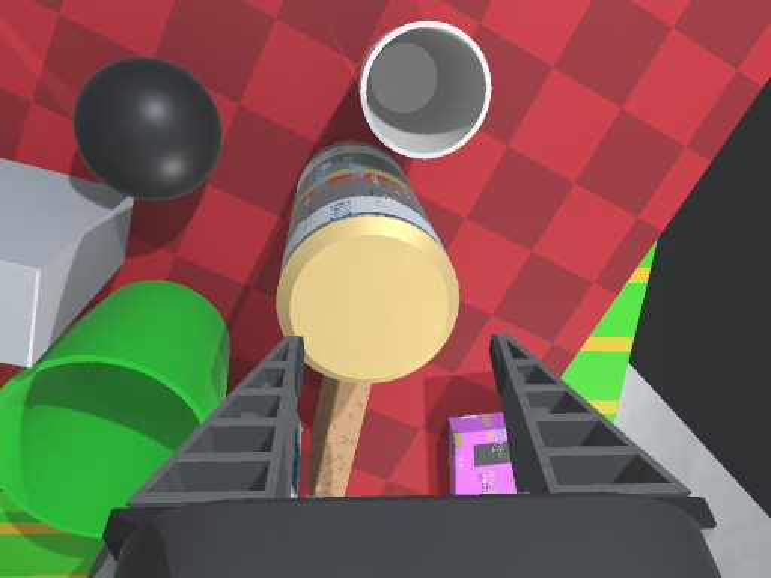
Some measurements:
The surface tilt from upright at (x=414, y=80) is 90°.
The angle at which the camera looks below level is 67°.
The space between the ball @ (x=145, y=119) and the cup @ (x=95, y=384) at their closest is 5 cm.
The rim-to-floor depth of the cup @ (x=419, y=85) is 7 cm.
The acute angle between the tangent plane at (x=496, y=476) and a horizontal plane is 0°.
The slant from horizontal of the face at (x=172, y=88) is 56°.
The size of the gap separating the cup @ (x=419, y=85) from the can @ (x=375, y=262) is 1 cm.
